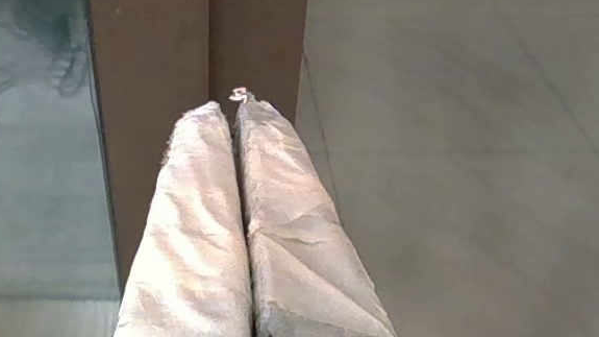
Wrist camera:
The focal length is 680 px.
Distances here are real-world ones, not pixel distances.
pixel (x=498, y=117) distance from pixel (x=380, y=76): 0.31 m
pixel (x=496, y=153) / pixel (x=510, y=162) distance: 0.04 m
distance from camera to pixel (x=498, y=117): 1.80 m
